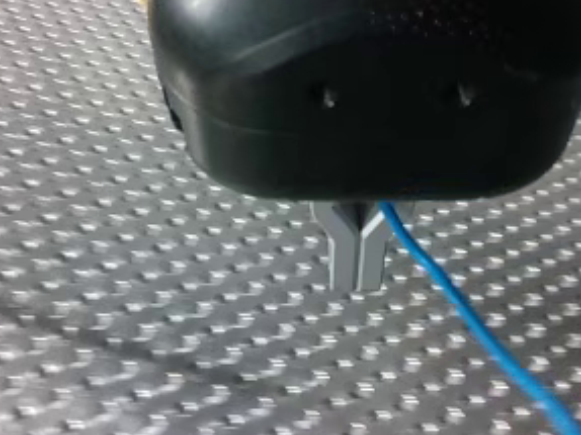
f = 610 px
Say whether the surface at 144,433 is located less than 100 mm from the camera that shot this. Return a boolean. false
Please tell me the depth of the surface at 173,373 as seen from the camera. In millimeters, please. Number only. 267
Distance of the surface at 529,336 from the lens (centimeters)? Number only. 30.0
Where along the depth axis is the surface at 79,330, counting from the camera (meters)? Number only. 0.277
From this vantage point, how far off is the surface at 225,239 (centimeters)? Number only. 32.5
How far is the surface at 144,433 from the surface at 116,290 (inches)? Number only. 3.1
